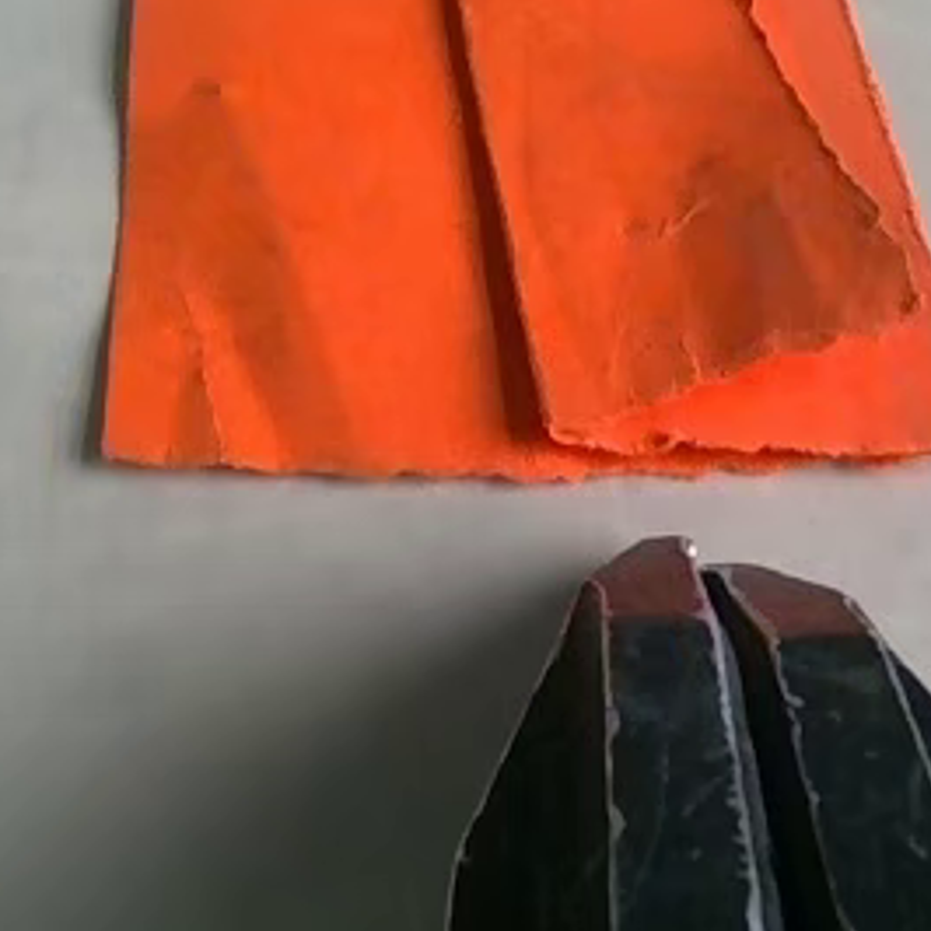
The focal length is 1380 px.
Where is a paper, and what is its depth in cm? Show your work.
Pixel: (516, 180)
Edge pixels: (132, 64), (852, 27)
Span in the image = sqrt((852 - 132)^2 + (64 - 27)^2) = 721 px
Real span: about 7.3 cm
Depth = focal length * real span / span in the image = 1380 * 7.3 / 721 = 14.0 cm
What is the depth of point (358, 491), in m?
0.110
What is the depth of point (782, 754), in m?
0.070
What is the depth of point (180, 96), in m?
0.129
